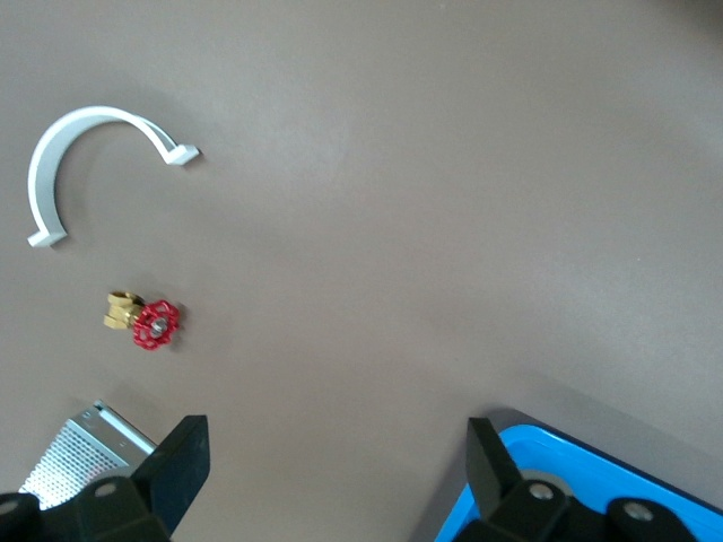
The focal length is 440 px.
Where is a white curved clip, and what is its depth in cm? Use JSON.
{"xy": [79, 121], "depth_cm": 43.5}
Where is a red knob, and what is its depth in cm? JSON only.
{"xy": [156, 322], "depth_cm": 43.0}
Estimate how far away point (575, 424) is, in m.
0.43
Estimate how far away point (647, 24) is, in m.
0.39
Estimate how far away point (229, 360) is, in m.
0.47
